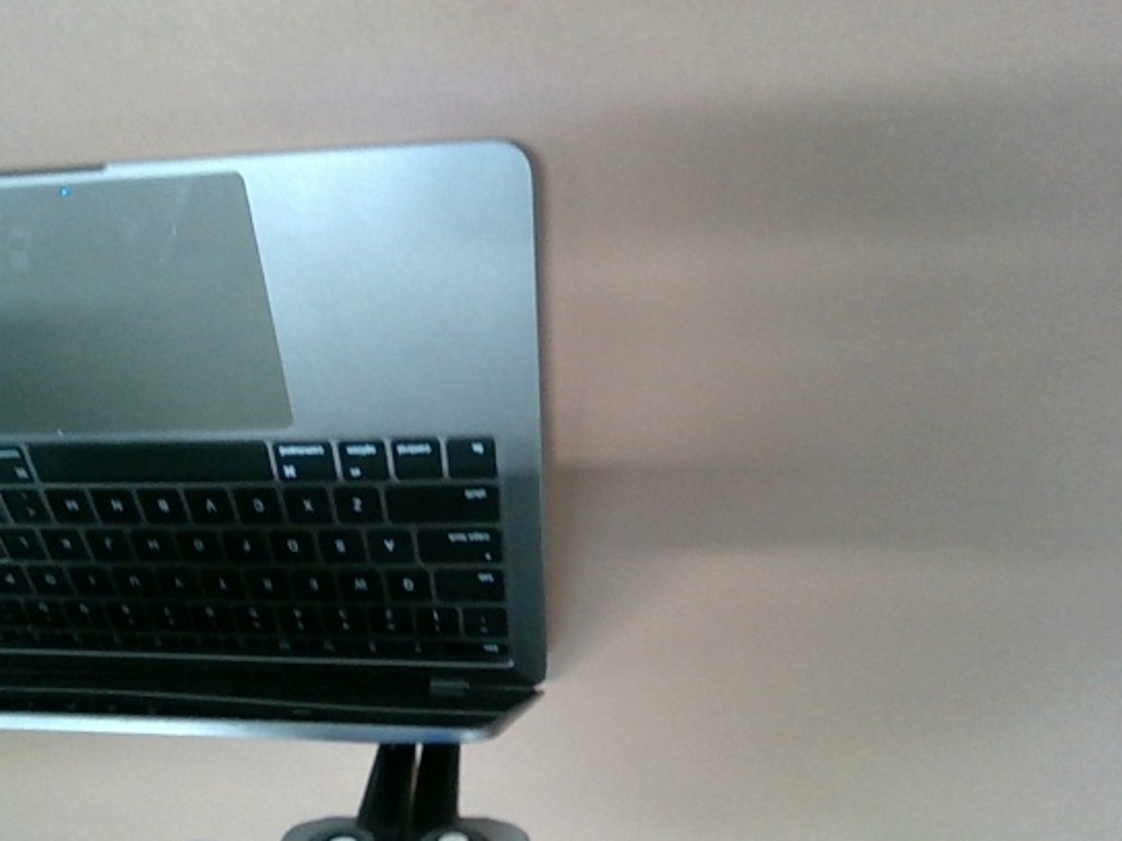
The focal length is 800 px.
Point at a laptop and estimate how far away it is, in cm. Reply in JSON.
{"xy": [174, 434], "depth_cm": 28.3}
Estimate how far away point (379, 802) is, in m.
0.138
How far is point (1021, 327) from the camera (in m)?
0.243
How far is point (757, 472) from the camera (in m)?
0.277
